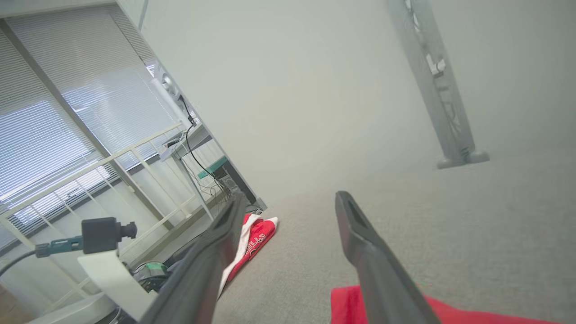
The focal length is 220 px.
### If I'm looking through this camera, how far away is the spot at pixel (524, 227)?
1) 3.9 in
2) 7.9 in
2) 7.9 in

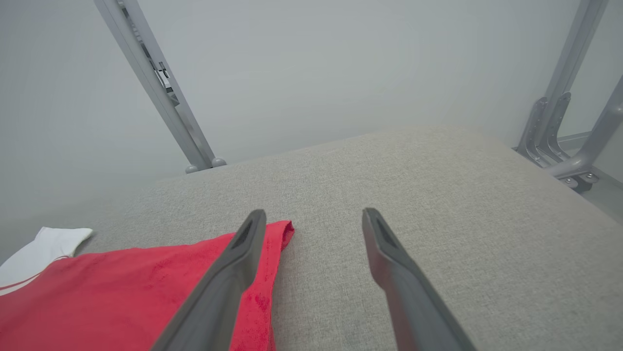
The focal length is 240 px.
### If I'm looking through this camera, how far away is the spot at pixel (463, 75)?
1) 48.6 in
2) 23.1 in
2) 23.1 in

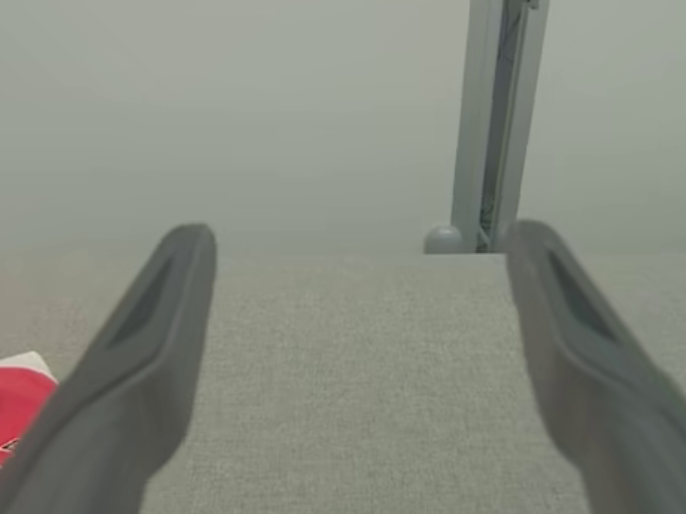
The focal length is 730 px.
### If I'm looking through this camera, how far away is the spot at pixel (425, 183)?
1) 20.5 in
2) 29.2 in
2) 29.2 in

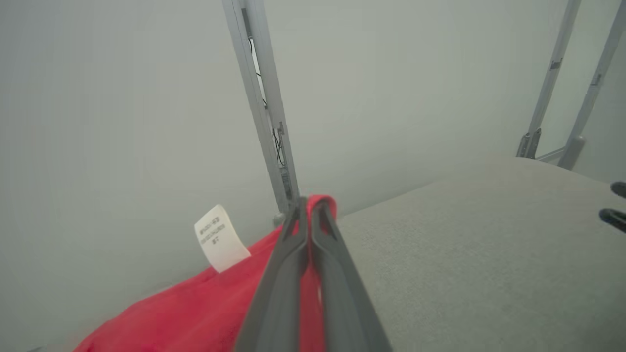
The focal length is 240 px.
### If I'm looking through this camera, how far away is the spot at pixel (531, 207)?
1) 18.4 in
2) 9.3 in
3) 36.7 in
1) 18.4 in

